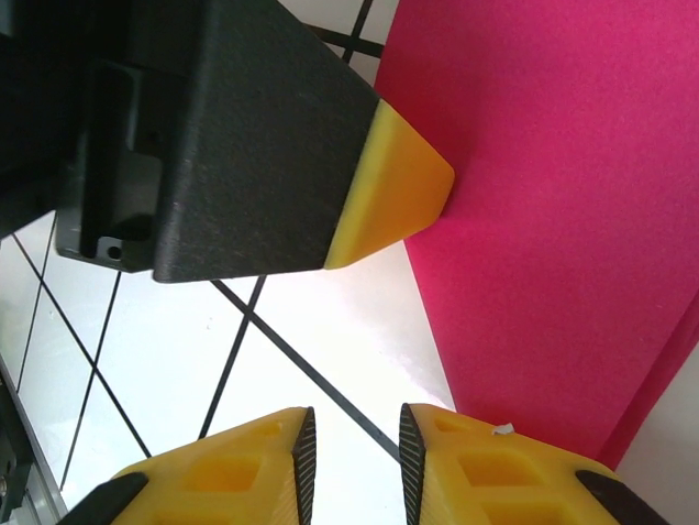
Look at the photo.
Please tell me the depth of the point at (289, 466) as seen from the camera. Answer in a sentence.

The point at (289, 466) sits 68 mm from the camera.

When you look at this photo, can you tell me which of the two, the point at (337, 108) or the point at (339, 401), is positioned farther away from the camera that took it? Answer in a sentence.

For the point at (337, 108) versus the point at (339, 401), the deeper object is the point at (339, 401).

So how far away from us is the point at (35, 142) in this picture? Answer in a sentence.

The camera sees the point at (35, 142) at a depth of 70 mm.

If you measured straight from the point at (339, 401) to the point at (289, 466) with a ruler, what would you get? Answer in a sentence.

The actual distance between the point at (339, 401) and the point at (289, 466) is close to 70 mm.

